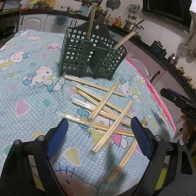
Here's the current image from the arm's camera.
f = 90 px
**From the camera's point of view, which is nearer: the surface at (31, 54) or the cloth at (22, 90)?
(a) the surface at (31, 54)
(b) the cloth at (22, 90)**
(b) the cloth at (22, 90)

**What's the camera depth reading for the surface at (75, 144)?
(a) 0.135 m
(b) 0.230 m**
(a) 0.135 m

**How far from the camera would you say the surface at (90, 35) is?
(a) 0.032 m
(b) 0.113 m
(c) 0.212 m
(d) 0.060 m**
(c) 0.212 m

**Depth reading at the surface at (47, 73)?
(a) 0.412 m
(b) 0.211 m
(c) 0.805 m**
(b) 0.211 m

